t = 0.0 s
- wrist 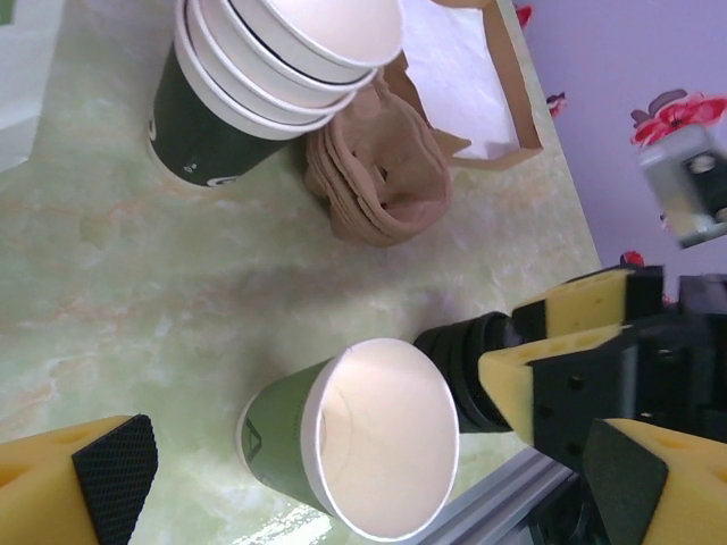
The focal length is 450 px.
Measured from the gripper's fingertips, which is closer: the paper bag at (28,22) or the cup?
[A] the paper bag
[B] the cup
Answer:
[A]
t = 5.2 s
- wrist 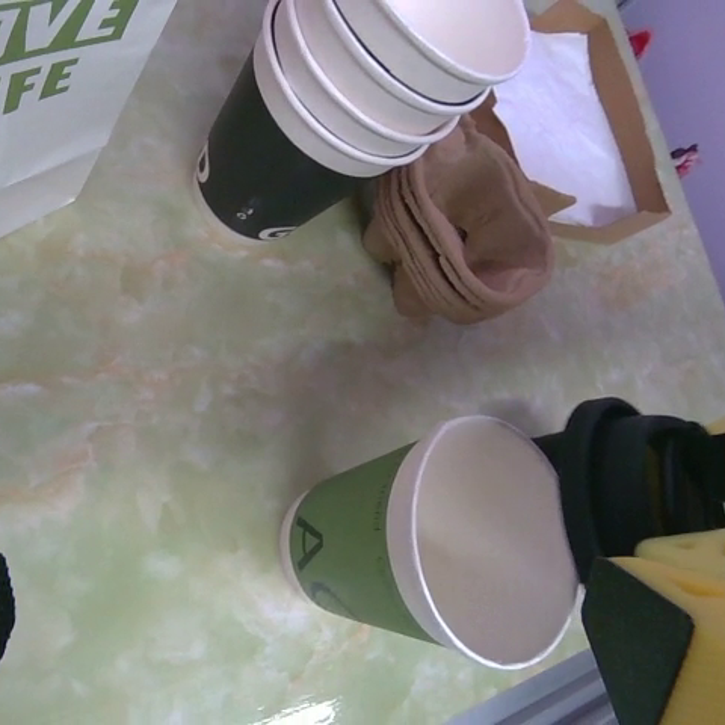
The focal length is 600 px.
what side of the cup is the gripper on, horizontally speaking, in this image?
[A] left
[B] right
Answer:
[A]
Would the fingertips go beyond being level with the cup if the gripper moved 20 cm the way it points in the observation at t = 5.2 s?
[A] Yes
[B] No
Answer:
[A]
